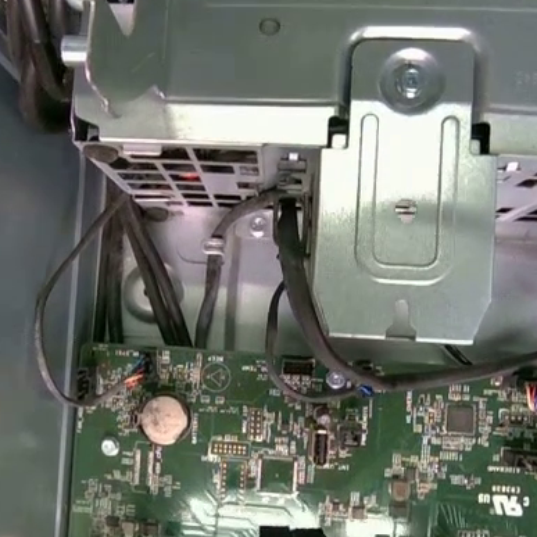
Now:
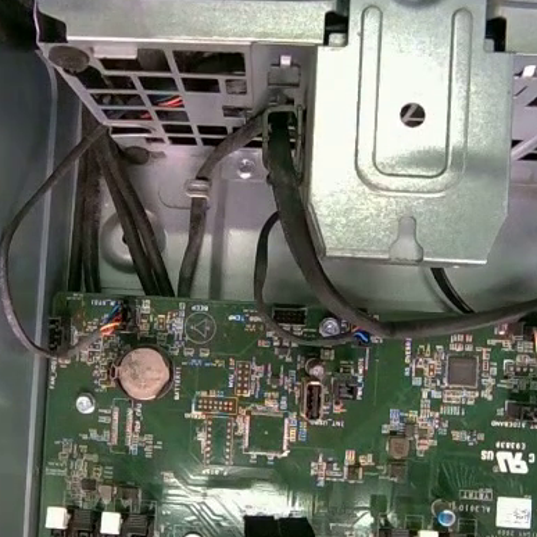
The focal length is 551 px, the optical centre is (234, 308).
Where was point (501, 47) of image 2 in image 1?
[485, 150]
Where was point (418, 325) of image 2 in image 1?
[418, 378]
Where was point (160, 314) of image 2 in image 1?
[178, 364]
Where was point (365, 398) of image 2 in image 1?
[369, 444]
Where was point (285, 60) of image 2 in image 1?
[292, 156]
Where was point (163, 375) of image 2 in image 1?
[181, 421]
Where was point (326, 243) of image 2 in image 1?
[329, 324]
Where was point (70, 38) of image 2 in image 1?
[102, 139]
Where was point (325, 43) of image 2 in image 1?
[328, 145]
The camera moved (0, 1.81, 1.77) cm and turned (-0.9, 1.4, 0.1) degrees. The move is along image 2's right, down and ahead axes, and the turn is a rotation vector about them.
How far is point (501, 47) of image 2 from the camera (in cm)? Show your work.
In image 1: (485, 150)
Lens distortion: small
With the camera's turn undone = (485, 150) rotated by (0.9, -1.4, -0.1) degrees = (470, 142)
Disparity in y = 142 - 47 = 95 px
Pixels from centre = 142 - 308 = -166 px
Depth = (focal length * move down - pixels from centre * move ahead) / disparity = (551 * 1.81 - (-166) * 1.77) / 95 = (997.31 - (-293.82)) / 95 = 1291.13 / 95 = 13.6 cm
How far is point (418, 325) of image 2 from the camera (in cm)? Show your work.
In image 1: (418, 378)
Lens distortion: small
With the camera's turn undone = (418, 378) rotated by (0.9, -1.4, -0.1) degrees = (403, 368)
Disparity in y = 368 - 325 = 43 px
Pixels from centre = 368 - 308 = 60 px
Depth = (focal length * move down - pixels from centre * move ahead) / disparity = (551 * 1.81 - 60 * 1.77) / 43 = (997.31 - 106.2) / 43 = 891.11 / 43 = 20.7 cm
